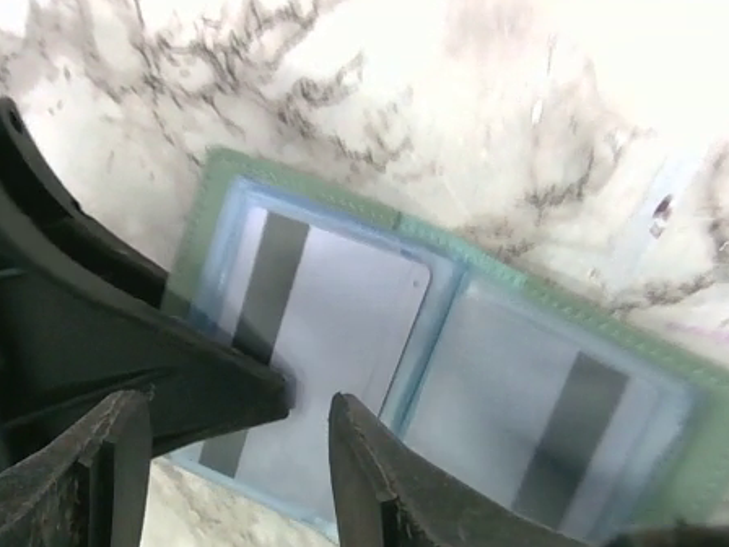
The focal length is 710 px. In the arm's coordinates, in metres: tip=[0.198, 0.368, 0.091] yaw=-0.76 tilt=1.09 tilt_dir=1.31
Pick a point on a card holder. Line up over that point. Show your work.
Card holder: at (575, 417)
Spot straight below the gripper: (405, 389)
Offset right in the picture: about 0.044 m
Offset up in the picture: about -0.006 m
Picture right, in the arm's axes = (cos(yaw), sin(yaw)) = (cos(-0.76), sin(-0.76)) = (0.725, -0.689)
Picture up, in the arm's axes = (-sin(yaw), cos(yaw)) = (0.689, 0.725)
Move = offset right * picture right + offset up * picture up = 0.044 * (0.725, -0.689) + (-0.006) * (0.689, 0.725) = (0.028, -0.035) m
New position = tip + move = (0.198, 0.368) + (0.028, -0.035) = (0.226, 0.333) m
Length of the move = sqrt(0.028^2 + (-0.035)^2) = 0.045 m
Lined up to begin with (within 0.02 m)? 0.045 >= 0.02, so no
